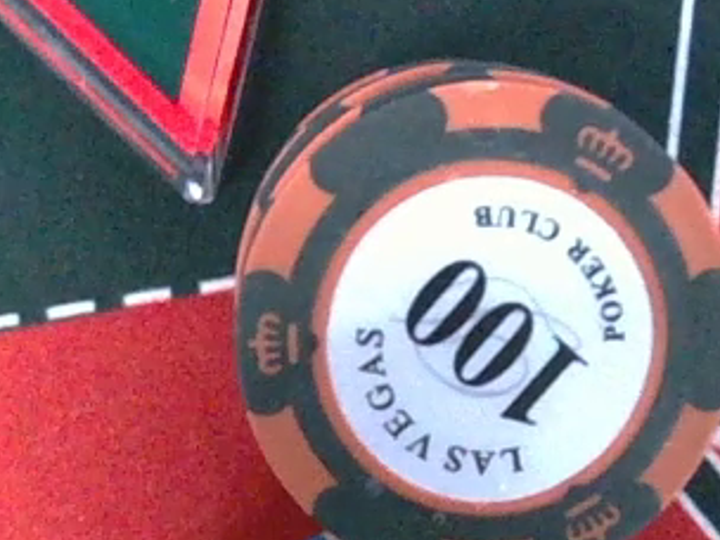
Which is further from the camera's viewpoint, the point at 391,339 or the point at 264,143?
the point at 264,143

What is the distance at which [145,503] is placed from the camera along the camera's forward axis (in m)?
0.092

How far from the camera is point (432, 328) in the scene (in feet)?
0.230

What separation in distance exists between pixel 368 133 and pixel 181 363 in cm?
3.5

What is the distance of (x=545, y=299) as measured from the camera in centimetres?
7.0

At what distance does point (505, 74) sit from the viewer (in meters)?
0.073

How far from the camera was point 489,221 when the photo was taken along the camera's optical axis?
0.070m

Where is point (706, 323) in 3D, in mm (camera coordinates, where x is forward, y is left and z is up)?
(72, -27, -4)

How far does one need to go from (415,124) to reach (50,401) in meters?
0.048

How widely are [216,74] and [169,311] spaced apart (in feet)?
0.076

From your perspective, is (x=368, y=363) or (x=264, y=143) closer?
(x=368, y=363)

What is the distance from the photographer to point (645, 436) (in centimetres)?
7.2

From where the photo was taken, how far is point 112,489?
3.64 inches

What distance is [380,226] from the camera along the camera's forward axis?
0.070m

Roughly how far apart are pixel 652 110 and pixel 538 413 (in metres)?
0.036

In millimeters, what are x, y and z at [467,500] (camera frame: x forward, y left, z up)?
(71, -8, -18)

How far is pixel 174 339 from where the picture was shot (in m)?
0.092

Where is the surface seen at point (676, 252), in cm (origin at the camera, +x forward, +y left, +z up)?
(7.1, -2.4, 0.1)

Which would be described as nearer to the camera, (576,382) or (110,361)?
(576,382)

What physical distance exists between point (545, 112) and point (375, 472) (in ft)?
0.099

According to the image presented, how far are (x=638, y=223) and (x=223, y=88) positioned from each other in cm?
3.9
